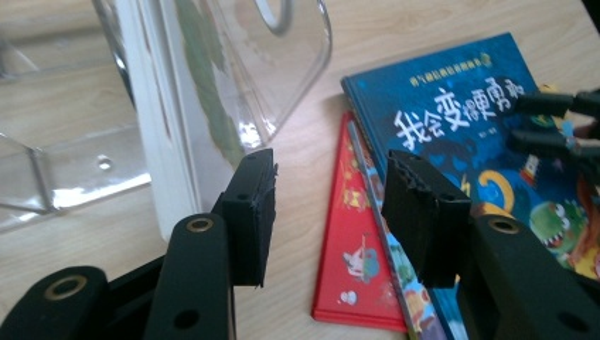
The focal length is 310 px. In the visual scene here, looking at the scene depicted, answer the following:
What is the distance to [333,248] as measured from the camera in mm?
245

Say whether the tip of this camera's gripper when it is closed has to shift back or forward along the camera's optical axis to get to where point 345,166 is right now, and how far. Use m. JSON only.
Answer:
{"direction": "forward", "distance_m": 0.150}

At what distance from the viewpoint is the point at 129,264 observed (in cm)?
21.3

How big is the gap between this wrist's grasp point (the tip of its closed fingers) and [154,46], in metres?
0.082

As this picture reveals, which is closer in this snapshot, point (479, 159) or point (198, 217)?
point (198, 217)

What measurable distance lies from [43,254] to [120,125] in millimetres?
99

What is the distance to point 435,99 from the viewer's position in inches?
11.04

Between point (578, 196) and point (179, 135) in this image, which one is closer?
point (179, 135)

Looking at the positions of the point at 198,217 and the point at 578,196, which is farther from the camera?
the point at 578,196

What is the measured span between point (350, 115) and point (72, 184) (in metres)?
0.220

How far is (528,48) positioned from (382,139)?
0.276 metres

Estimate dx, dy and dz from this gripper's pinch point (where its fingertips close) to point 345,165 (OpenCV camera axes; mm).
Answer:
(29, -6, 150)

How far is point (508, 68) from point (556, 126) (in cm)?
8.2

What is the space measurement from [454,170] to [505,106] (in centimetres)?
9.9

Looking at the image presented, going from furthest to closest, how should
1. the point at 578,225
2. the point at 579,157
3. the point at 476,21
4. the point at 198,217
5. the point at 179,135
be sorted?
the point at 476,21, the point at 578,225, the point at 579,157, the point at 179,135, the point at 198,217

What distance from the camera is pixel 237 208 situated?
2.99 inches

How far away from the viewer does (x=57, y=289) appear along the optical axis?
2.19 inches

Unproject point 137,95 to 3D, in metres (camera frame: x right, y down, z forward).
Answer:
(-0.060, -0.028, 0.114)

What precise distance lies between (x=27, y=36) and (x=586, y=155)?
44.2cm

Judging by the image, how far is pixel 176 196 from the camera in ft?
0.361

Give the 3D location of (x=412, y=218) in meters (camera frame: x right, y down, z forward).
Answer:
(0.032, 0.014, 0.086)

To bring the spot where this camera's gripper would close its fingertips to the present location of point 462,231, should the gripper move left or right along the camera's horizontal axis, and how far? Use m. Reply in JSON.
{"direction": "right", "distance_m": 0.030}

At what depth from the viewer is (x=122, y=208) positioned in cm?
21.8

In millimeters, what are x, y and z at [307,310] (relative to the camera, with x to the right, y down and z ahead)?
(6, 110, 240)

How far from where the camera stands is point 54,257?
0.201m

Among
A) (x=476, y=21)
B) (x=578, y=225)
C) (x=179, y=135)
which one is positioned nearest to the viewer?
(x=179, y=135)

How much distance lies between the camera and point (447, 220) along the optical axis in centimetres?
7.4
